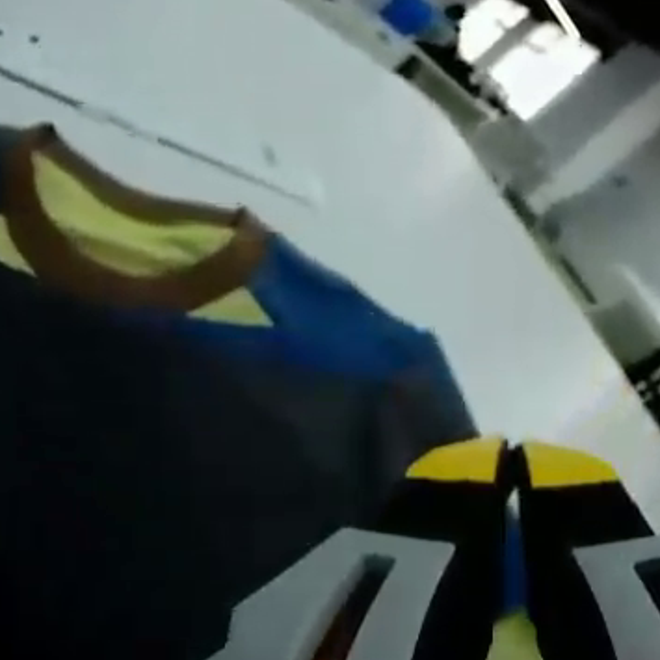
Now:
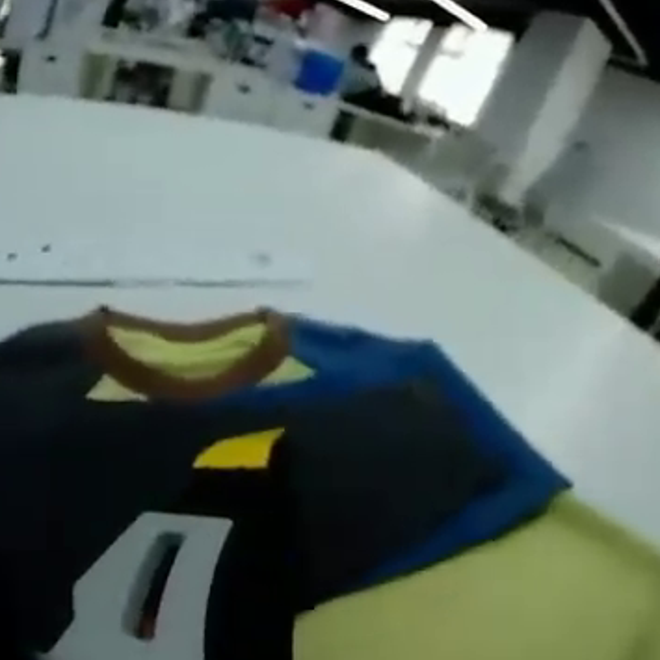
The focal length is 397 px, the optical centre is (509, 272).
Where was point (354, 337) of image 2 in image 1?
[341, 292]
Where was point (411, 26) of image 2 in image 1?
[508, 8]
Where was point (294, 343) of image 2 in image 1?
[259, 271]
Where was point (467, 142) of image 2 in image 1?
[519, 134]
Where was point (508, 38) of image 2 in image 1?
[594, 55]
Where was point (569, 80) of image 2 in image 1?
[636, 118]
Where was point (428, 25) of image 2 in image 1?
[524, 13]
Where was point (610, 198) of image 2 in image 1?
[630, 243]
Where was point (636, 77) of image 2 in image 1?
out of view
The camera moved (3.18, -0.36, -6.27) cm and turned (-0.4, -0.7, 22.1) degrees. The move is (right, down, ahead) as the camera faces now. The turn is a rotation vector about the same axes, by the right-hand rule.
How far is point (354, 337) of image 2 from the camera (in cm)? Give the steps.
Match in image 1: (341, 292)
Lens distortion: too large to triangulate
Depth by eye ≈ 24.9 cm
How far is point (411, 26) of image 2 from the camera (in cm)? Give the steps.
Match in image 1: (508, 8)
Lens distortion: too large to triangulate
Depth by eye ≈ 547.6 cm
